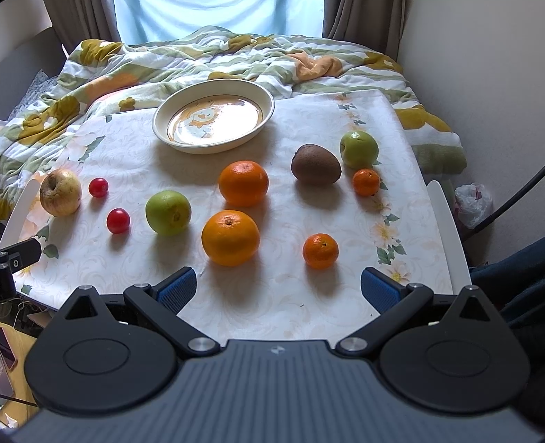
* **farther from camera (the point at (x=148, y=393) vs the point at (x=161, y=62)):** The point at (x=161, y=62).
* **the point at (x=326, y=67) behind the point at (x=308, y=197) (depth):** 524 mm.
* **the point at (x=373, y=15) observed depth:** 993 mm.
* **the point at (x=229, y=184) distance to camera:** 287 mm.
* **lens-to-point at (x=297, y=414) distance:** 38 mm.
